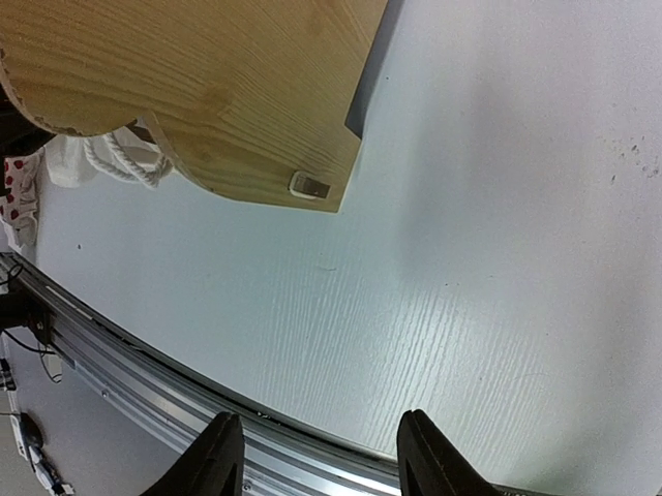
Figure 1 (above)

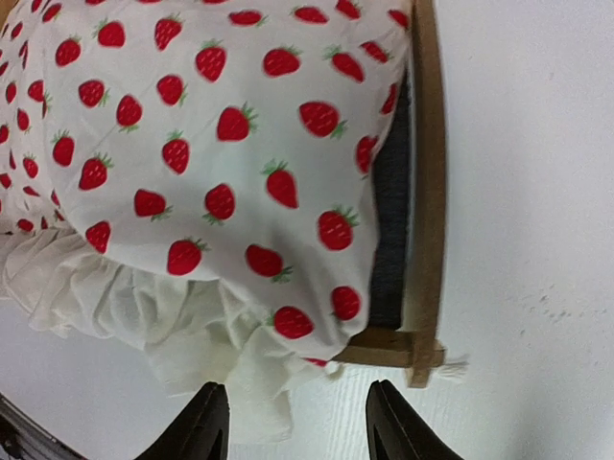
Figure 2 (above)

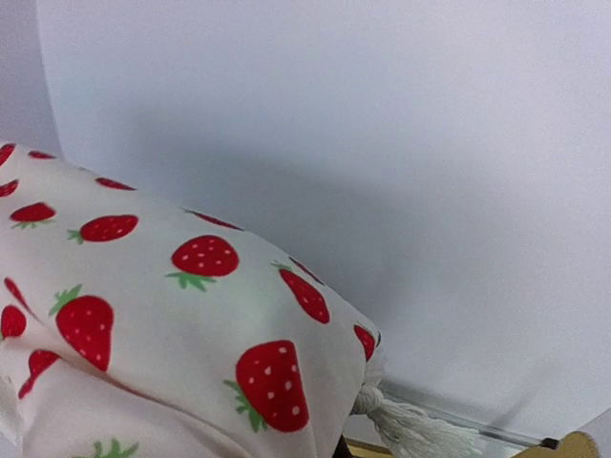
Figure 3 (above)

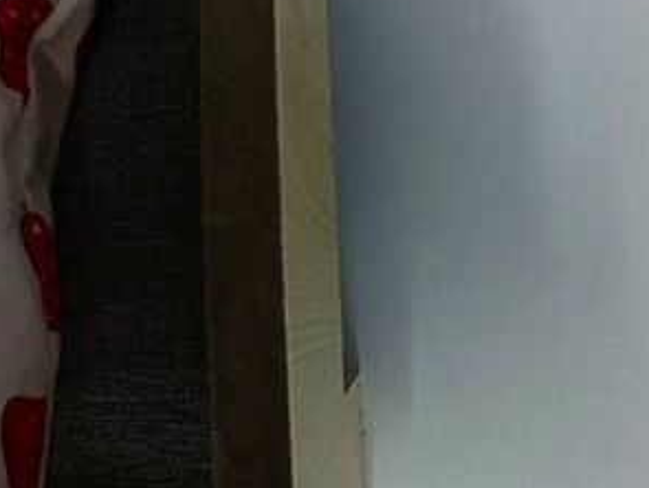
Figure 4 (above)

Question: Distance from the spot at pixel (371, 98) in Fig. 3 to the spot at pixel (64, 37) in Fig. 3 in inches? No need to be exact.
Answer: 21

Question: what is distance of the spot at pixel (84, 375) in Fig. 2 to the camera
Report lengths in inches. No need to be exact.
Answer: 12

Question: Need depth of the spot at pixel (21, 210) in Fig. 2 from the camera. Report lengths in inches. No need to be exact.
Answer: 8

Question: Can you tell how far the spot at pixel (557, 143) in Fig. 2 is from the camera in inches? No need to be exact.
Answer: 9

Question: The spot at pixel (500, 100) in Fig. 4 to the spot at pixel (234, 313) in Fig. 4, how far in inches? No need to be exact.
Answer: 5

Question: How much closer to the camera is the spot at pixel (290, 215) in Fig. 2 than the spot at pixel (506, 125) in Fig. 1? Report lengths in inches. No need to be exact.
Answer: 3

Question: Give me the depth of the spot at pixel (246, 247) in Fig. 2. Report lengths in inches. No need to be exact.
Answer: 6

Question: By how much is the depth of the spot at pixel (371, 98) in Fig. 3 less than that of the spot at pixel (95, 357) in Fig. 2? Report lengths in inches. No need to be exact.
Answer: 2

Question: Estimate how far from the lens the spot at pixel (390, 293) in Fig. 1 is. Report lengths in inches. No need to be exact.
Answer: 11

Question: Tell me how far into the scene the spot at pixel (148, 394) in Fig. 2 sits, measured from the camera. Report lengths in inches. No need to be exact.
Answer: 12

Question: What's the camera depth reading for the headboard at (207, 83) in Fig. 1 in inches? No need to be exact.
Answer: 5

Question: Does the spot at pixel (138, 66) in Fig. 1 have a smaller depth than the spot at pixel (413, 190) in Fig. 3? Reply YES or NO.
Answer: YES

